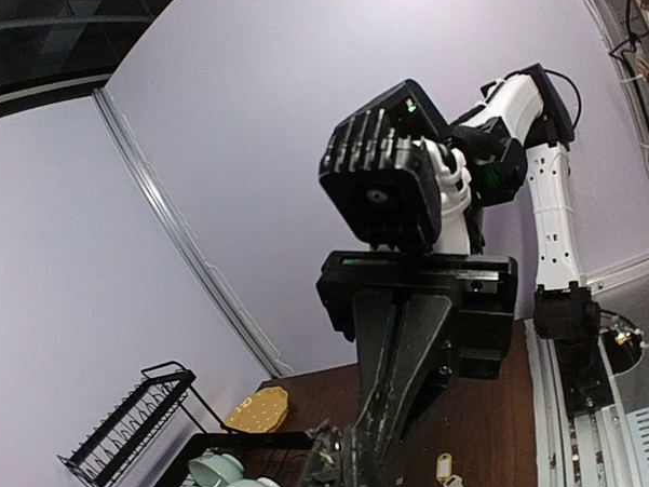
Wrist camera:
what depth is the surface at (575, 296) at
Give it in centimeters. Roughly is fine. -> 37 centimeters from the camera.
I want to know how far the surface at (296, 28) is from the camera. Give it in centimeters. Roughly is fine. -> The depth is 59 centimeters.
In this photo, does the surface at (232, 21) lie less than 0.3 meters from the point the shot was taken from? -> Nope
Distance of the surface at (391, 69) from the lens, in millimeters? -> The surface at (391, 69) sits about 564 millimeters away.
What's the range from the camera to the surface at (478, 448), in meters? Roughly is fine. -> The depth is 0.42 meters.
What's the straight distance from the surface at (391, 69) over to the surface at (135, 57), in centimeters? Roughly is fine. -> It comes to 63 centimeters.
